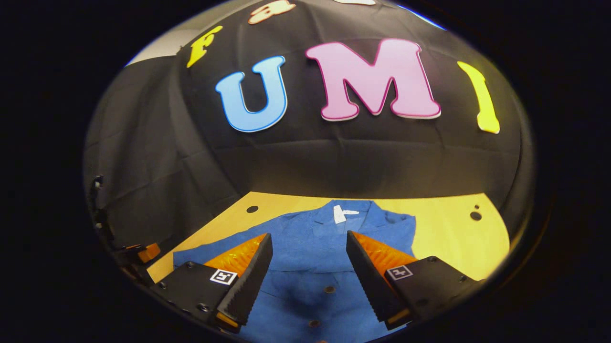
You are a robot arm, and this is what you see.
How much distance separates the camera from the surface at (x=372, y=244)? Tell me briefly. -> Somewhere near 11.0 centimetres.
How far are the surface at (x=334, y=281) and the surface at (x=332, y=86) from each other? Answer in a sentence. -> It's about 55.9 centimetres.
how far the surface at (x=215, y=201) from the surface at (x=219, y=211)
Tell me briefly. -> About 8.6 centimetres.
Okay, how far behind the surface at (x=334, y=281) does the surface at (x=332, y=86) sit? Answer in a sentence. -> The surface at (x=332, y=86) is 12.4 centimetres farther back.
